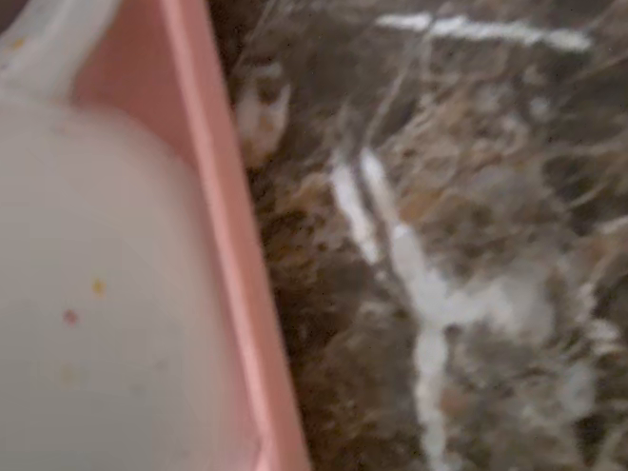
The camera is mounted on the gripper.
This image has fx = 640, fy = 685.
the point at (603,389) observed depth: 8.2 cm.
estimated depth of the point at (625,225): 7.9 cm.
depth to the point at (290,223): 10.5 cm.
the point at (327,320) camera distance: 10.3 cm.
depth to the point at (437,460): 9.5 cm.
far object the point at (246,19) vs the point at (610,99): The point at (246,19).
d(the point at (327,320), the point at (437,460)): 2.7 cm.
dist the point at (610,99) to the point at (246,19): 5.8 cm.
